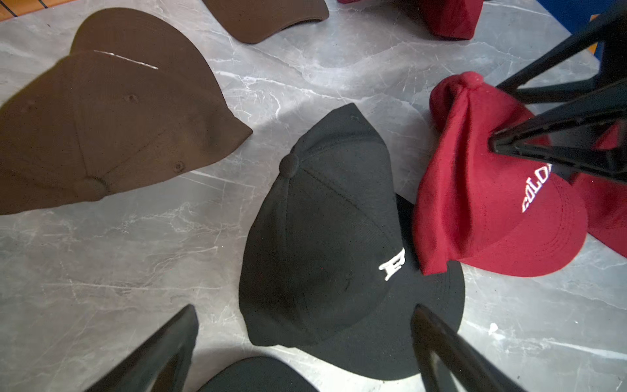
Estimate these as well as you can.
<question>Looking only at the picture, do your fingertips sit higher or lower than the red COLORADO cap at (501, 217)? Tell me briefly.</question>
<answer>In the picture, the fingertips appear lower than the red COLORADO cap at (501, 217).</answer>
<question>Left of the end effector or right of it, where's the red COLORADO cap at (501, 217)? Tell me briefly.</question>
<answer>Right, that's it.</answer>
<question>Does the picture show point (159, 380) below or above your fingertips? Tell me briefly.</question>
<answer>Point (159, 380) appears below the fingertips in the picture.</answer>
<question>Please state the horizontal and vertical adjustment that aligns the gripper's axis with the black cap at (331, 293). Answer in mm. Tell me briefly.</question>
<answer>It's 16 millimeters to the right and 32 millimeters down.</answer>
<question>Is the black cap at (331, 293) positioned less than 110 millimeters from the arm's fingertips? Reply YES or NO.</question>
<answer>YES</answer>
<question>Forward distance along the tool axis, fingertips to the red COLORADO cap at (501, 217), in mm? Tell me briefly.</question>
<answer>That'd be 102 millimeters.</answer>
